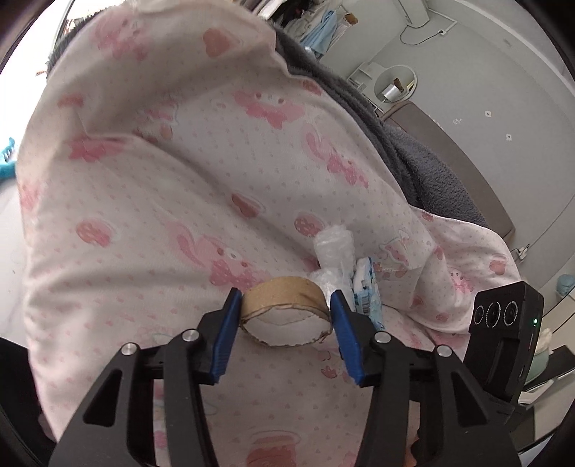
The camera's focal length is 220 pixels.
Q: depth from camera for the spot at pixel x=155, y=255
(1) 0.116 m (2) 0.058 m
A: (1) 0.116 m
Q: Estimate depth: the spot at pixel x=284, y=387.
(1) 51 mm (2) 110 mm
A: (2) 110 mm
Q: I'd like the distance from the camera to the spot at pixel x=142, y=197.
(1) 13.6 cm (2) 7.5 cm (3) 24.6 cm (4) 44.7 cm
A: (1) 13.6 cm
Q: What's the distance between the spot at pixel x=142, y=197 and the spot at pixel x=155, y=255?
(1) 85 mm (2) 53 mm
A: (2) 53 mm
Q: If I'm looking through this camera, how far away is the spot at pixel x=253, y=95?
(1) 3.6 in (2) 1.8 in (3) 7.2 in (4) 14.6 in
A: (3) 7.2 in
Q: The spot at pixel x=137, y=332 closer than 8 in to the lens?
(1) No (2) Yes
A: (2) Yes
